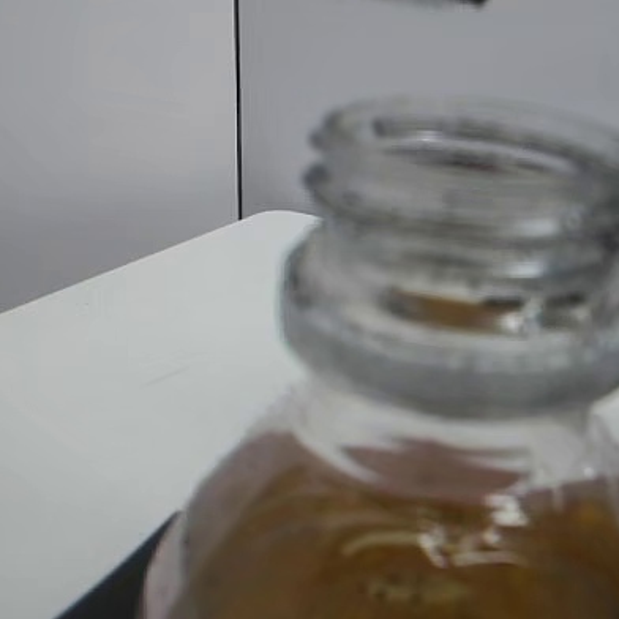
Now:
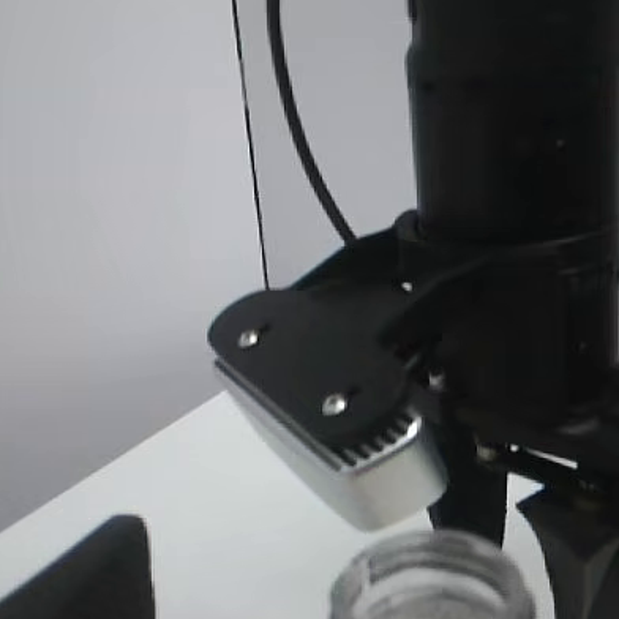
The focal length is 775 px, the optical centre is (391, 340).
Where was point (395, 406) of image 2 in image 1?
moved
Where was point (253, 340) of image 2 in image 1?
moved
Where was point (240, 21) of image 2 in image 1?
out of view
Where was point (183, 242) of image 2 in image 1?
[156, 98]
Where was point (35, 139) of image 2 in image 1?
out of view
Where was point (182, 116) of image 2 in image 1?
out of view
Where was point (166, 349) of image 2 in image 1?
[130, 213]
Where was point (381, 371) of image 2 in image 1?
moved
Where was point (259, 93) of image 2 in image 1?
out of view
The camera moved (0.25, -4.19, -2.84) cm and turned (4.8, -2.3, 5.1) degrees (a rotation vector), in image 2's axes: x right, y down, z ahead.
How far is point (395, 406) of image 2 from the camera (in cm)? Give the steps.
Same point in image 1: it moved, so can't triangulate
Depth by eye ≈ 15.9 cm
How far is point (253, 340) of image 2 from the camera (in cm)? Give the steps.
Same point in image 1: it moved, so can't triangulate
Depth by eye ≈ 19.2 cm
